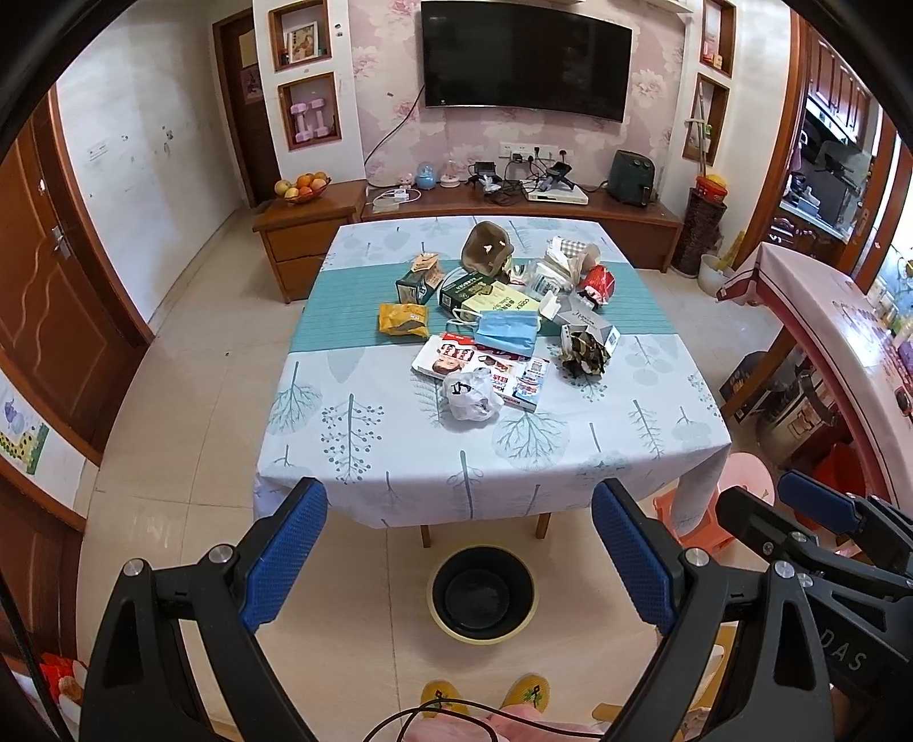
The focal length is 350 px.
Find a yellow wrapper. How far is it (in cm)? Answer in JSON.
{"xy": [403, 319], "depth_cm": 51.0}
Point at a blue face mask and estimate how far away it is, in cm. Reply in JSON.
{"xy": [507, 333], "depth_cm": 47.8}
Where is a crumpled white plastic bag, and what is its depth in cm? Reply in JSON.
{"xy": [473, 394], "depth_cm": 40.6}
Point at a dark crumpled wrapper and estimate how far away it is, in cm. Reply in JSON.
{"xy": [584, 351], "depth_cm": 44.1}
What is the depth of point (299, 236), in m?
1.382
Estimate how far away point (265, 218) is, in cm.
132.3
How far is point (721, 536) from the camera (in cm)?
68.4
